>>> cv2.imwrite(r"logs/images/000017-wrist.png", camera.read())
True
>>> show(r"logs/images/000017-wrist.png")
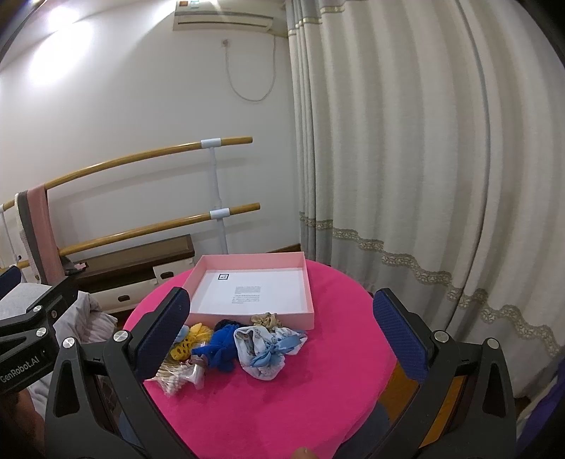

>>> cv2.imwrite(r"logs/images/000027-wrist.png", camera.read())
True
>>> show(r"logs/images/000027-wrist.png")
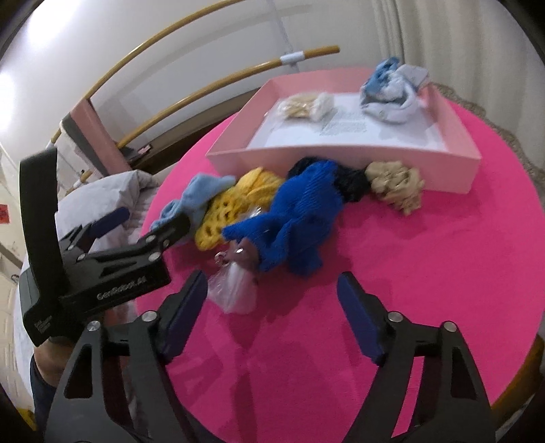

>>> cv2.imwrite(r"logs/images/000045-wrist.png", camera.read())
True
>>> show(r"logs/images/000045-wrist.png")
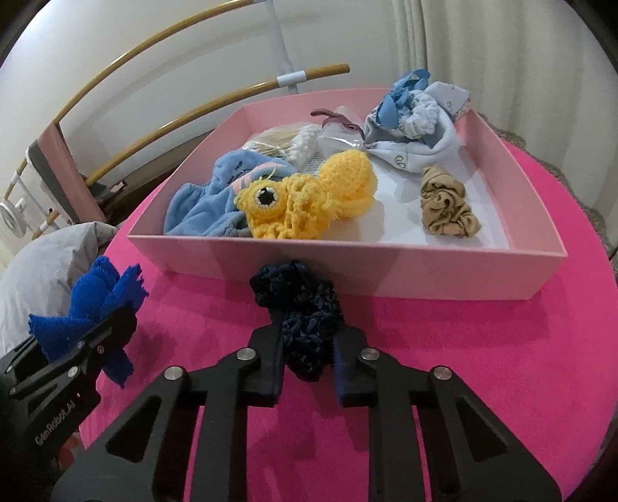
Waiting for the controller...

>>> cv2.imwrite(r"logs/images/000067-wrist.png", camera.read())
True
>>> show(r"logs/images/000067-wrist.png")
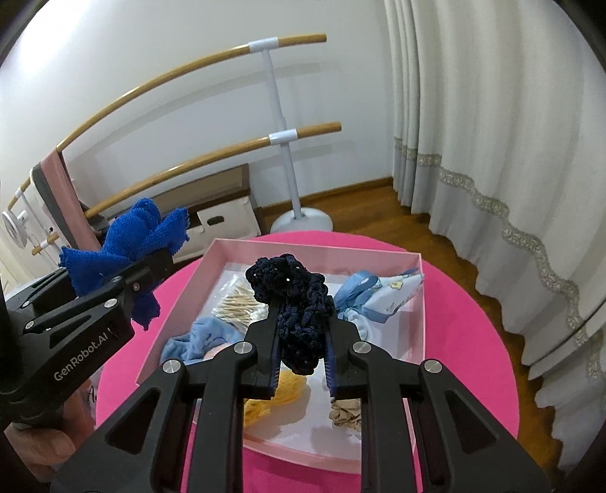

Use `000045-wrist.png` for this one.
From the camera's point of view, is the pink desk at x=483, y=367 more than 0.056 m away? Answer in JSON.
{"answer": true}
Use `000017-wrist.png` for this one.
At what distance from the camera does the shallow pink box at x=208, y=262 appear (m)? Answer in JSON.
{"answer_m": 0.597}
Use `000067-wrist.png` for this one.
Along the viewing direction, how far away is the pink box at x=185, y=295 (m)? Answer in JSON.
{"answer_m": 0.275}
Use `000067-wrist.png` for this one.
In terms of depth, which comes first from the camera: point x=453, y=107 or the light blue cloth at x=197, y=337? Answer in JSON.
{"answer": "light blue cloth at x=197, y=337"}
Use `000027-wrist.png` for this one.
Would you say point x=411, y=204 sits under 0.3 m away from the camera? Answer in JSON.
{"answer": true}
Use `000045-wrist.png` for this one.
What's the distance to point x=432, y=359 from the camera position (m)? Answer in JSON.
{"answer_m": 0.101}
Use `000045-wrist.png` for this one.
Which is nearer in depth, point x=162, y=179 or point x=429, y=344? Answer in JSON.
{"answer": "point x=429, y=344"}
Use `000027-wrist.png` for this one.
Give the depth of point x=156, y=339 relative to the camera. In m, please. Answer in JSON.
{"answer_m": 0.062}
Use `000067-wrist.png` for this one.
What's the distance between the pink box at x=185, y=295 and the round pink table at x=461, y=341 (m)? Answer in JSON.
{"answer_m": 0.347}
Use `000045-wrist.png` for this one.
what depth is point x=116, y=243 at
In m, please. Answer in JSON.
{"answer_m": 0.227}
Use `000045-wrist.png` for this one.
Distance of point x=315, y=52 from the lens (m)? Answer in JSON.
{"answer_m": 1.043}
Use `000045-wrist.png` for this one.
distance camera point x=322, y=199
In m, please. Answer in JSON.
{"answer_m": 0.135}
